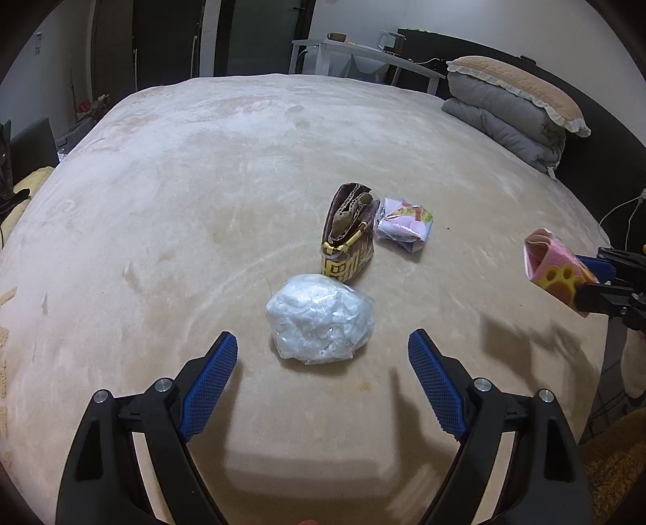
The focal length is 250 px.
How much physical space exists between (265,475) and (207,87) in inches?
34.39

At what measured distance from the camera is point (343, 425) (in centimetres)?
11.0

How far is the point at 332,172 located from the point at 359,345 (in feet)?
0.681

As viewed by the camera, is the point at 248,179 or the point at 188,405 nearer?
the point at 188,405

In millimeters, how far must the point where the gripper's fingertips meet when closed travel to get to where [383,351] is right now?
41

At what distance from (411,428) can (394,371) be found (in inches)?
1.44

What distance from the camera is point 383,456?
0.329 ft

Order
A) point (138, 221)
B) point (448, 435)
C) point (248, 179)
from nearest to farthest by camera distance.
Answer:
point (448, 435) → point (138, 221) → point (248, 179)

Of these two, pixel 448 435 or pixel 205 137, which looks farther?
pixel 205 137

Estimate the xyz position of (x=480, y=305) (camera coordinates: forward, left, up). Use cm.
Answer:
(18.0, -13.1, -3.0)

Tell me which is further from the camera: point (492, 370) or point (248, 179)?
point (248, 179)

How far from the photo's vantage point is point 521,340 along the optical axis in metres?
0.161

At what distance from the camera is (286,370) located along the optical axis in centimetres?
12.6

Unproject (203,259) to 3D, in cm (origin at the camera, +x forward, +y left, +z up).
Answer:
(16.2, 8.6, 0.7)

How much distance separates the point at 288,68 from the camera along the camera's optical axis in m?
1.451

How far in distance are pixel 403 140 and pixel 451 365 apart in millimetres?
445

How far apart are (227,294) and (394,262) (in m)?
0.127

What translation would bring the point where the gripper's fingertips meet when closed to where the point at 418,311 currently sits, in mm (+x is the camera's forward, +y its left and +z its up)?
(36, -66, 5)

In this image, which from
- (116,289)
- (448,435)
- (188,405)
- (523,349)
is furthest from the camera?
(523,349)

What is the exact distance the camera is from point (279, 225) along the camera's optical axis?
197mm

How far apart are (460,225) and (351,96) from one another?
598mm

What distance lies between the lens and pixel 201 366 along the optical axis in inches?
3.31

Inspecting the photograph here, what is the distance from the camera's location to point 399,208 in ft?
0.673

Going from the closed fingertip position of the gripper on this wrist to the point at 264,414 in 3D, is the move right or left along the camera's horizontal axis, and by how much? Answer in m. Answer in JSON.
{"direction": "left", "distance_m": 0.030}

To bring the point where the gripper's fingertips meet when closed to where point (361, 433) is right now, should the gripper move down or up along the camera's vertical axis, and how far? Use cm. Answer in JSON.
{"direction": "down", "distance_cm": 5.0}

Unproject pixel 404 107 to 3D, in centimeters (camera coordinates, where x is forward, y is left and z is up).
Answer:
(66.2, -26.1, 53.2)

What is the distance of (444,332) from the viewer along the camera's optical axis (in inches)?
6.19
